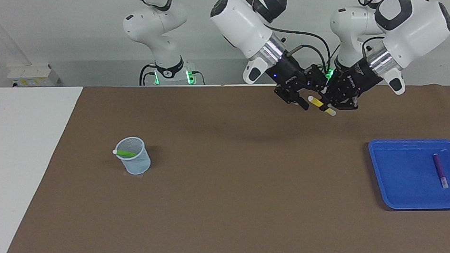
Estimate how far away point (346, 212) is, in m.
0.92
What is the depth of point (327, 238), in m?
0.88
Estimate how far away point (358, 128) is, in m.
1.11
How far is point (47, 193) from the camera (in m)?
0.94
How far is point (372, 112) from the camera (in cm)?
116.3
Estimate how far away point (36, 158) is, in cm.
101.3
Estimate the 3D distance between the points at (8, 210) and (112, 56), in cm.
121.8
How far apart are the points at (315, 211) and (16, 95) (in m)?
1.26
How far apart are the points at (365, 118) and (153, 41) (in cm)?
88.1
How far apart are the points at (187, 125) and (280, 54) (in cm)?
55.7
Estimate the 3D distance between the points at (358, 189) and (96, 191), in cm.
85.9
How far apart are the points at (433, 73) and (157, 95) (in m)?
1.89
